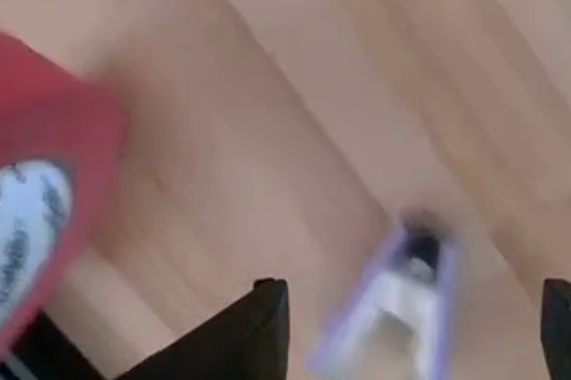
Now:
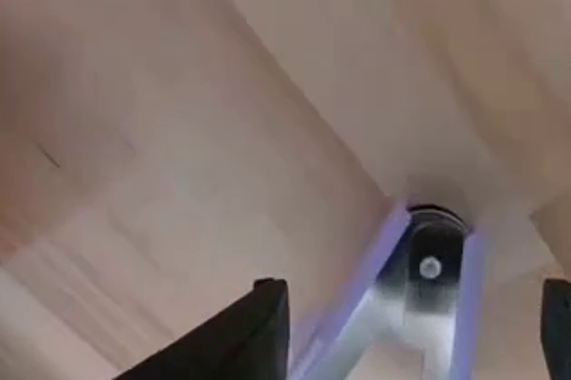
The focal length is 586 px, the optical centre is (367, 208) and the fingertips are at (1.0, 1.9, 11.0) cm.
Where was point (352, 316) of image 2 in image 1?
[361, 304]
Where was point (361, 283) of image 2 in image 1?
[369, 281]
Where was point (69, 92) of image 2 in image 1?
[180, 139]
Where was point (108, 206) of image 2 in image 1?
[195, 220]
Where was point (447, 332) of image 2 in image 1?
[431, 319]
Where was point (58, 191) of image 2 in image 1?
[162, 209]
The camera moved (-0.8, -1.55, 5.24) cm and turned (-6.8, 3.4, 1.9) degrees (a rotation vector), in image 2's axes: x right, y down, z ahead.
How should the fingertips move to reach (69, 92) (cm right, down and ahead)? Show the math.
Match in image 1: (180, 139)
Lens distortion: small
With the camera's turn undone = (180, 139) rotated by (6.8, -3.4, -1.9) degrees = (133, 72)
Shift in x = 133 - 69 = 64 px
Pixels from centre = 133 - 367 = -234 px
Depth = (focal length * move right - pixels from centre * move ahead) / shift = (586 * (-0.8) - (-234) * 5.24) / 64 = (-468.8 - (-1226.16)) / 64 = 757.36 / 64 = 11.8 cm
Right of the camera = (x - centre x) * depth / focal length = (69 - 367) * 11.8 / 586 = -6.0 cm
Down from the camera = (y - centre y) * depth / focal length = (92 - 208) * 11.8 / 586 = -2.3 cm
From the fingertips = (right, down, depth) - fingertips = (-6.0, -2.3, 11.8) - (1.0, 1.9, 11.0) = (-7.0, -4.2, 0.8) cm
Between the fingers? no
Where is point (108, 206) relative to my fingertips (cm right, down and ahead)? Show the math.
Match in image 1: (195, 220)
Lens distortion: small
With the camera's turn undone = (195, 220) rotated by (6.8, -3.4, -1.9) degrees = (155, 156)
Shift in y = 156 - 206 = -50 px
Pixels from centre = 156 - 208 = -52 px
Depth = (focal length * move down - pixels from centre * move ahead) / shift = (586 * (-1.55) - (-52) * 5.24) / (-50) = (-908.3 - (-272.48)) / (-50) = -635.82 / (-50) = 12.7 cm
Right of the camera = (x - centre x) * depth / focal length = (108 - 367) * 12.7 / 586 = -5.6 cm
Down from the camera = (y - centre y) * depth / focal length = (206 - 208) * 12.7 / 586 = 0.0 cm
From the fingertips = (right, down, depth) - fingertips = (-5.6, 0.0, 12.7) - (1.0, 1.9, 11.0) = (-6.6, -1.9, 1.7) cm
Between the fingers? no
